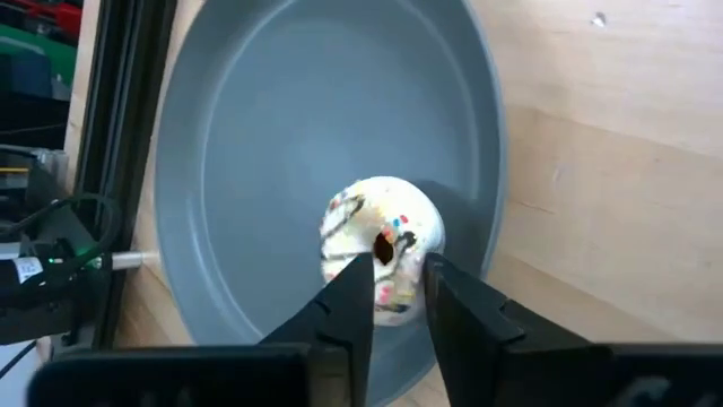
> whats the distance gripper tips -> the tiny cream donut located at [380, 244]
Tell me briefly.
1.0 cm away.
